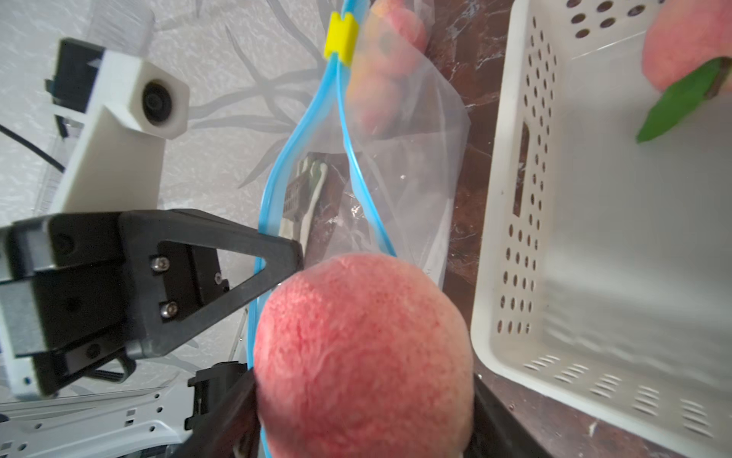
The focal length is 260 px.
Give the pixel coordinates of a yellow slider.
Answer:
(341, 37)

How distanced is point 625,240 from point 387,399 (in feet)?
0.717

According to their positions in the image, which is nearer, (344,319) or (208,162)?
(344,319)

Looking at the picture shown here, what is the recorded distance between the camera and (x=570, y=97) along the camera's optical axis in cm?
22.0

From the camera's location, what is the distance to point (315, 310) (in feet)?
0.221

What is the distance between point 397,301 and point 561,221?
8.26 inches

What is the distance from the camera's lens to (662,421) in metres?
0.110

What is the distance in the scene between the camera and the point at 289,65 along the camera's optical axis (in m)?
0.593

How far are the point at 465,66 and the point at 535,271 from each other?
24.8 centimetres

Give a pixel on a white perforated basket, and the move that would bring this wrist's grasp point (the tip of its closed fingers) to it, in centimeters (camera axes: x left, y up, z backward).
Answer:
[514, 238], offset (-10.8, 4.6, -8.2)

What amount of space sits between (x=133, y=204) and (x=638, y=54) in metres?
0.357

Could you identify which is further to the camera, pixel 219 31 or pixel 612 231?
pixel 219 31

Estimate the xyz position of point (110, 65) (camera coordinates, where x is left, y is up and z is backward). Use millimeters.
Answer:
(115, 72, -119)

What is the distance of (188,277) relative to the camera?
13.4cm

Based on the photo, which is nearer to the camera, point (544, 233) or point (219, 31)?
point (544, 233)

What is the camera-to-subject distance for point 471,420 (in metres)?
0.072

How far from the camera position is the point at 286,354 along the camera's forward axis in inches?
2.58

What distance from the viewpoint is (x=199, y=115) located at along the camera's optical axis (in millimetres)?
531

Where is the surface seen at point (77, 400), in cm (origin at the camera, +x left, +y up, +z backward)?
(35.1, -19.7, -32.0)
